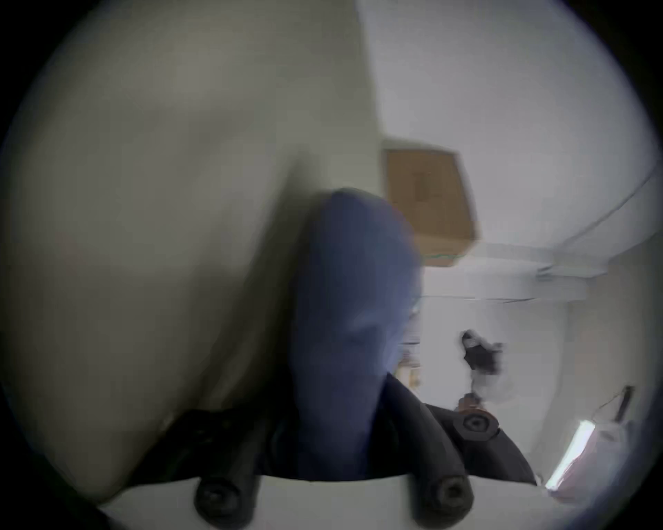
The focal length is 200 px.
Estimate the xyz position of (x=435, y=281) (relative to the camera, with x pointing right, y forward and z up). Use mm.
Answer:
(1647, 2826, -249)

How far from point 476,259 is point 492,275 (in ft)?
3.173

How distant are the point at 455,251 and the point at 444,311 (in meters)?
2.361

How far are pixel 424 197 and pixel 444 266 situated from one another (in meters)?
0.459

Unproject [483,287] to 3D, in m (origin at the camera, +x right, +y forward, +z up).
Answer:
(2.535, 2.629, -0.355)

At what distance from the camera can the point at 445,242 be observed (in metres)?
0.864

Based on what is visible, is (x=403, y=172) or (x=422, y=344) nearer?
(x=403, y=172)

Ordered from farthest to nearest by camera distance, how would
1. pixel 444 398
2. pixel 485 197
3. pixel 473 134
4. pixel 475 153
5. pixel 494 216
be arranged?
pixel 444 398, pixel 494 216, pixel 485 197, pixel 475 153, pixel 473 134

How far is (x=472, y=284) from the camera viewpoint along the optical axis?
2.690m

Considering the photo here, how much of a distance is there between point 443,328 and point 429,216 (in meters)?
2.510

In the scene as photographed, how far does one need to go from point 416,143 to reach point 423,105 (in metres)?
0.269

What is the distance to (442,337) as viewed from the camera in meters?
2.648

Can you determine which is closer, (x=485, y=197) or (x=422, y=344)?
(x=485, y=197)

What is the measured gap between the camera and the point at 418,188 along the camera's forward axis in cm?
98.1

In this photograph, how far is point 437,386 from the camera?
2410mm

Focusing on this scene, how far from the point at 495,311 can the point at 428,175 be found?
3.019 meters

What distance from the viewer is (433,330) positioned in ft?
8.936

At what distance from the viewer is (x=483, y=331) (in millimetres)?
2507

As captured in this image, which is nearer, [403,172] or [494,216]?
[403,172]

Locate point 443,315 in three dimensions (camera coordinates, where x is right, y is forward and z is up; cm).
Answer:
(178.7, 275.9, -78.9)

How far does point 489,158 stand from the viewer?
0.849m

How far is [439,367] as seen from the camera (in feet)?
8.238

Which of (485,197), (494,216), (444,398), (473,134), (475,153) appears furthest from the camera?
(444,398)
